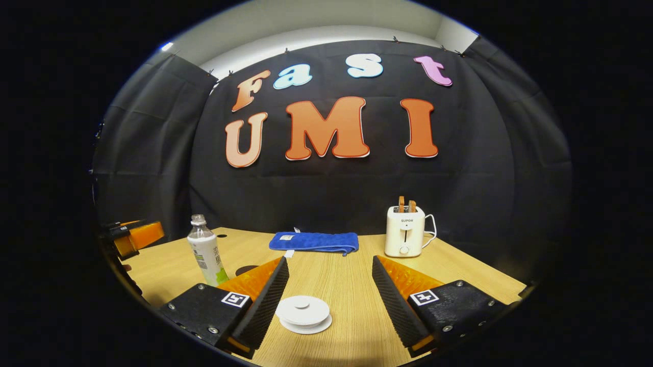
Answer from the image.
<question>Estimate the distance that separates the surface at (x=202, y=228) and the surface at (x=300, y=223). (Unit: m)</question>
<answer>0.555 meters.</answer>
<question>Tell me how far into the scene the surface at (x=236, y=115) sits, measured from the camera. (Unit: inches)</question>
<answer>29.0 inches.</answer>
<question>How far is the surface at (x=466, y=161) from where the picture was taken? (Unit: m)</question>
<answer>0.530 meters.</answer>
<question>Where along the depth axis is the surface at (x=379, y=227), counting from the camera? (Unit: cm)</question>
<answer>68.5 centimeters.</answer>
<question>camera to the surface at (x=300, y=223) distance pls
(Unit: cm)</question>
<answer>74.0 centimeters.</answer>
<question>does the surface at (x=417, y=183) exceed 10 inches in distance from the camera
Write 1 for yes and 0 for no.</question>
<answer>1</answer>
